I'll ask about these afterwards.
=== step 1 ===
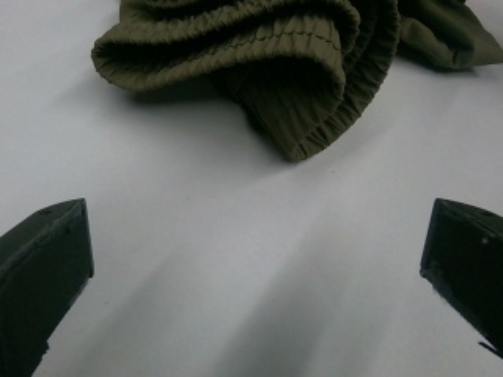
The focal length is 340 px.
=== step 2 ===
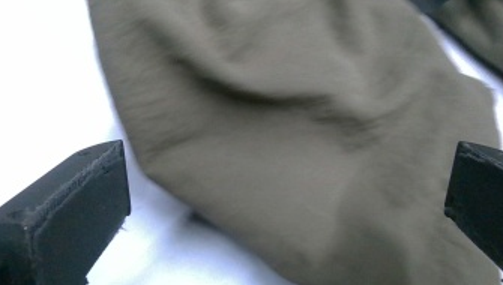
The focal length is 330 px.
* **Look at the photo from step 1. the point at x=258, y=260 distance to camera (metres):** 0.14
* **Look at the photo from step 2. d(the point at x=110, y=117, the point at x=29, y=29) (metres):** 0.07
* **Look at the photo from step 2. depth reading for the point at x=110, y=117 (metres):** 0.14
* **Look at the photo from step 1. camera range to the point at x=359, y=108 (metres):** 0.16
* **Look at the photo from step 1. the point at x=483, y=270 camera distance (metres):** 0.07
